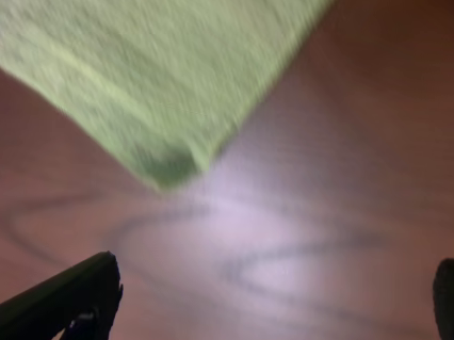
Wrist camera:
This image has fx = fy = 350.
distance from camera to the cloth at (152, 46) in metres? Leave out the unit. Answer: 0.210
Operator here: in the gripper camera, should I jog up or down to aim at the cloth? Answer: up
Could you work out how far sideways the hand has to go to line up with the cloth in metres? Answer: 0.075 left
